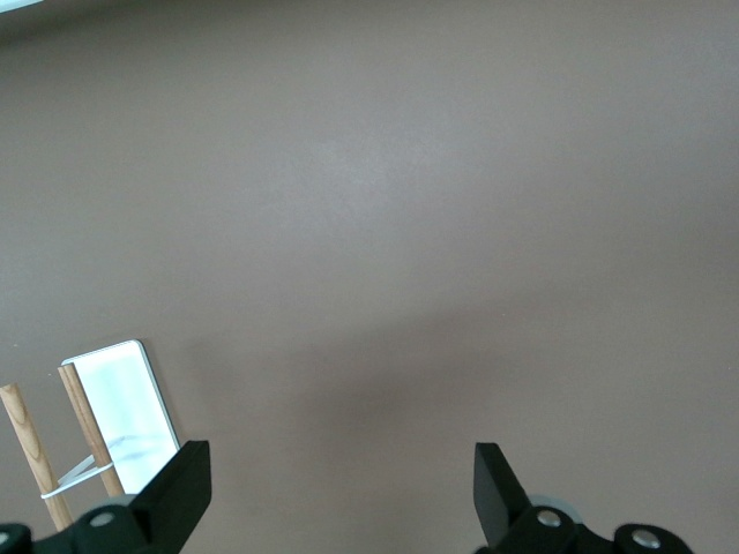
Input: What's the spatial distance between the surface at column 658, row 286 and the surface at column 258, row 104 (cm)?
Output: 54.0
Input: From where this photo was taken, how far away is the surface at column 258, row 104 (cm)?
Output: 53.8
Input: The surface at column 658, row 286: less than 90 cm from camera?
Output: Yep.
